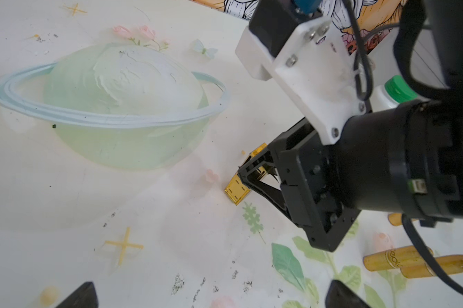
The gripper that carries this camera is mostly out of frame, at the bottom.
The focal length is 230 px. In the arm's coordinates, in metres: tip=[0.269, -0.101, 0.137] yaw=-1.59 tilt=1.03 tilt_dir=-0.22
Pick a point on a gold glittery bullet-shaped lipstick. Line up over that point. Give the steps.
Gold glittery bullet-shaped lipstick: at (457, 263)
Spot straight below the gripper: (167, 303)
Offset right in the picture: about 0.308 m
Offset up in the picture: about 0.034 m
Picture right, in the arm's axes = (cos(yaw), sin(yaw)) = (cos(-1.59), sin(-1.59)) = (-0.019, -1.000)
Picture up, in the arm's axes = (-sin(yaw), cos(yaw)) = (1.000, -0.019)
Move = offset right * picture right + offset up * picture up = 0.308 * (-0.019, -1.000) + 0.034 * (1.000, -0.019) = (0.028, -0.309) m
Goal = tip + move = (0.269, -0.101) + (0.028, -0.309) = (0.297, -0.410) m
Distance to move = sqrt(0.028^2 + (-0.309)^2) = 0.310 m
Lined up to begin with (within 0.02 m)? 0.310 >= 0.02, so no
